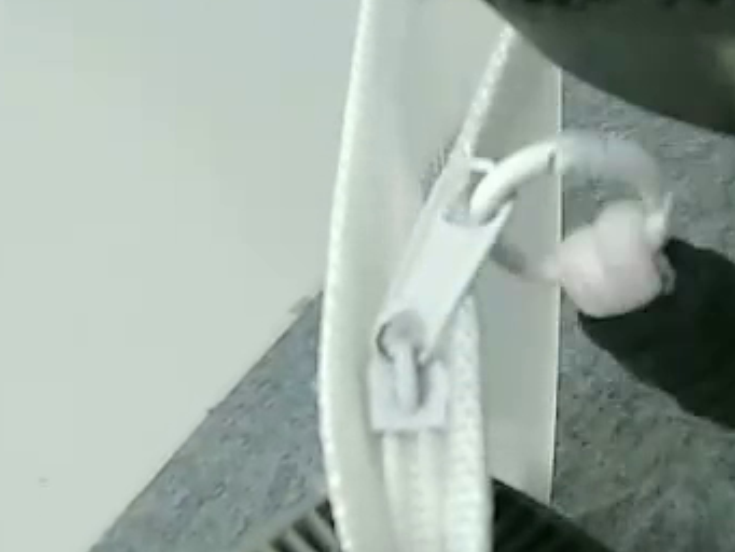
How far do you reckon the spot at (14, 173) is from the zip slider located at (412, 337)? (in centimeters) Round it. Say it as you would aloud. thirty-six centimetres
How far do you reckon the spot at (276, 343) is from the spot at (54, 76)? (in centimeters) Round it. Say it as you would aloud. fifteen centimetres
How far do you reckon the spot at (718, 74) is from the spot at (337, 447)? (in centimeters) Round it. Say it as you would aloud. six centimetres
How far do you reckon the spot at (645, 540) is from the spot at (419, 251)? (in centimeters) Round it. Say it as you would aloud. seventeen centimetres
Report the depth difference of the spot at (54, 76) with respect to the zip slider located at (412, 337). (in centimeters) Round it. Say it as you would aloud. thirty-one centimetres
